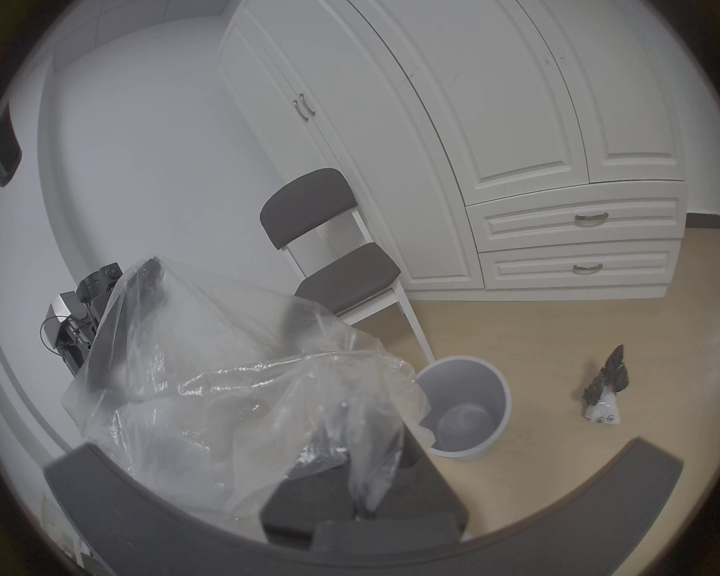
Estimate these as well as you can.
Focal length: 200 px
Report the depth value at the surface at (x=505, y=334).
approximately 63.0 centimeters

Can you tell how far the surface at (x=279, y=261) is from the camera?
approximately 108.8 centimeters

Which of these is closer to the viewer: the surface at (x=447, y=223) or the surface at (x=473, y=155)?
the surface at (x=473, y=155)

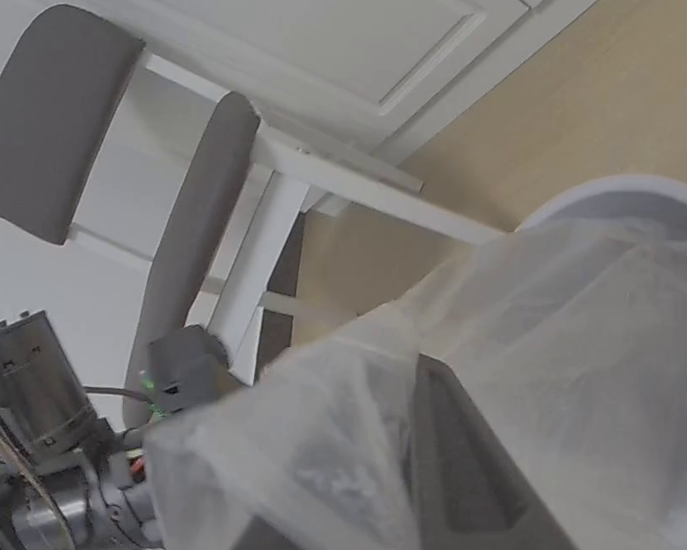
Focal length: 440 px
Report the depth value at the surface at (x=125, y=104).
approximately 84.2 centimeters

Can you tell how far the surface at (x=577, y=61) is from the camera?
approximately 55.7 centimeters

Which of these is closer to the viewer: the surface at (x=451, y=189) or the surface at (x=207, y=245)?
the surface at (x=207, y=245)

